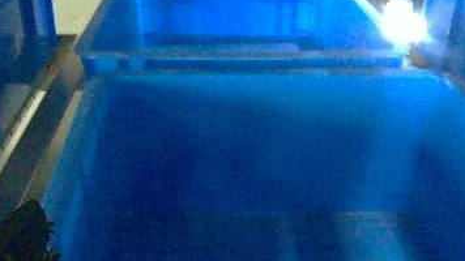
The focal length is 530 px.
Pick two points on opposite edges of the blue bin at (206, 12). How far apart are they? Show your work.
Actual span ≈ 31.8 cm
Opposite edges: (93, 16), (371, 7)
Span in the image = √((371 − 93)² + (16 − 7)²) = 278 px
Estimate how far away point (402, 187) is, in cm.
52.3
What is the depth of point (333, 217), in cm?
53.0
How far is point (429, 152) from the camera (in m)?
0.487
